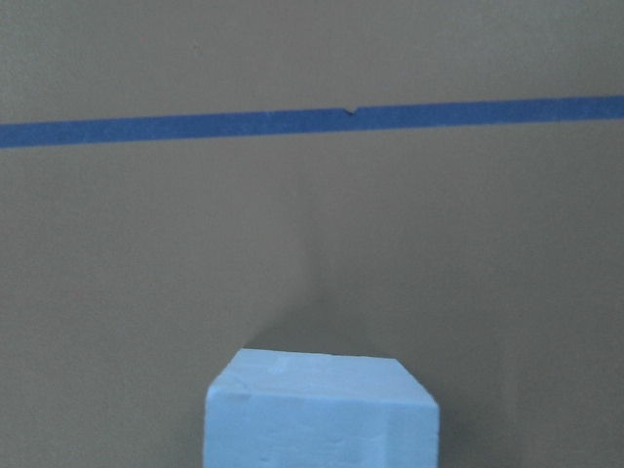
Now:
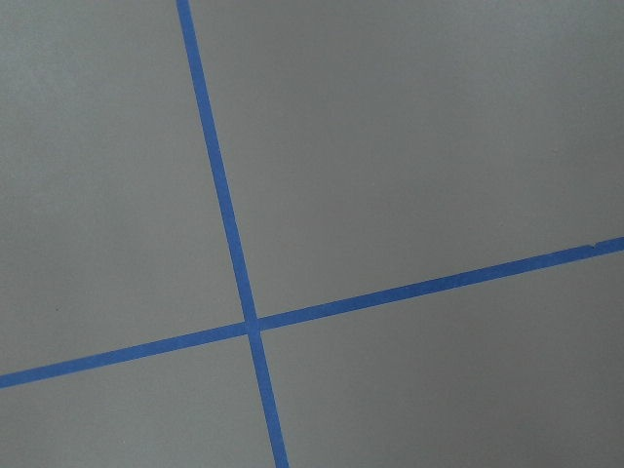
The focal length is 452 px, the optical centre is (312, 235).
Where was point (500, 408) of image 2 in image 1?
[130, 384]
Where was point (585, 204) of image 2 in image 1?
[355, 38]
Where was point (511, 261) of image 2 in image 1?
[204, 117]
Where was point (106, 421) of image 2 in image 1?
out of view
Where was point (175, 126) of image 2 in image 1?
out of view
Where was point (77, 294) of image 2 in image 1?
out of view
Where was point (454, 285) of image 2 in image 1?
[93, 142]
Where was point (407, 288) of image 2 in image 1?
[5, 133]
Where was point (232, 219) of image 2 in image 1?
out of view
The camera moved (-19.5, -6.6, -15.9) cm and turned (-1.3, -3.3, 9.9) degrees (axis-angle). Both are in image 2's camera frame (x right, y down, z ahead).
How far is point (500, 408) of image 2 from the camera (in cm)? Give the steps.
Match in image 1: (130, 384)
Lens distortion: small
Without the rotation = (130, 384) rotated by (1.3, 3.3, -9.9) degrees = (187, 396)
Parallax in x = 187 - 500 = -313 px
Pixels from centre = 187 - 312 = -125 px
Depth = (focal length · move right - pixels from centre · move ahead) / parallax = (452 · (-19.5) - (-125) · (-15.9)) / (-313) = (-8814 - 1987.5) / (-313) = -10801.5 / (-313) = 34.5 cm
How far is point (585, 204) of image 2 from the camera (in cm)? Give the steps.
Match in image 1: (355, 38)
Lens distortion: small
Without the rotation = (355, 38) rotated by (1.3, 3.3, -9.9) degrees = (346, 18)
Parallax in x = 346 - 585 = -239 px
Pixels from centre = 346 - 312 = 34 px
Depth = (focal length · move right - pixels from centre · move ahead) / parallax = (452 · (-19.5) - 34 · (-15.9)) / (-239) = (-8814 - (-540.6)) / (-239) = -8273.4 / (-239) = 34.6 cm
